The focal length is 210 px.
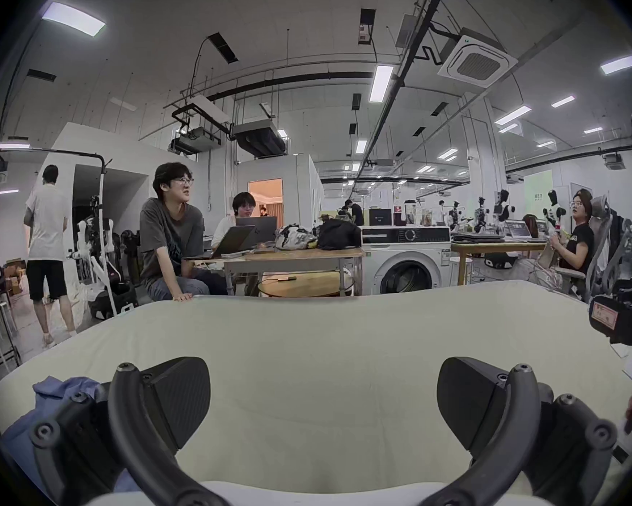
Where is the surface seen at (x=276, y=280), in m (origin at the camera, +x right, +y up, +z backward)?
(-0.341, -0.230, -1.722)

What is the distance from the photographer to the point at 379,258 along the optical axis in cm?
114.8

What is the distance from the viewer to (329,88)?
4976 millimetres

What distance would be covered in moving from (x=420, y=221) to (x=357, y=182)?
279.99 inches

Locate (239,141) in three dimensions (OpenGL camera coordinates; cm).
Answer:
(-195.4, 285.8, -457.2)

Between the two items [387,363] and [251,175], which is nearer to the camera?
[387,363]

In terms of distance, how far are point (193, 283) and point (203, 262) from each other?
5.79 inches

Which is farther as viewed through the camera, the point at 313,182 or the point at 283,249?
the point at 313,182

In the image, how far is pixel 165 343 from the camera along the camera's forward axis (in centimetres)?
44.3

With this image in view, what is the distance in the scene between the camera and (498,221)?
9.879ft

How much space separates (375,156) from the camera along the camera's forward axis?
7931 mm

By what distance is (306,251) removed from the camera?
44.57 inches

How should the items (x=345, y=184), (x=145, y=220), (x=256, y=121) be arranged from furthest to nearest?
(x=345, y=184)
(x=256, y=121)
(x=145, y=220)

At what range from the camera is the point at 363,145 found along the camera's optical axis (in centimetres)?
618.0

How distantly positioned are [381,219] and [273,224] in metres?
6.644

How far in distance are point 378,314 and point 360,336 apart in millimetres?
164

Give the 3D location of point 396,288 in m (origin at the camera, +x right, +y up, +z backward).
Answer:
(0.498, -0.221, -1.199)

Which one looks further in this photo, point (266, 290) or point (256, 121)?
point (256, 121)

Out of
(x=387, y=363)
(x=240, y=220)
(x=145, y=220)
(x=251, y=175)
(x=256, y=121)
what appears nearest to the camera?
(x=387, y=363)

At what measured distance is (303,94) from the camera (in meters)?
5.210

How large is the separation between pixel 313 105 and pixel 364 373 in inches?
301.24

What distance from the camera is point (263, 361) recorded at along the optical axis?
41.6cm

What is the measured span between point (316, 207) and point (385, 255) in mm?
5939
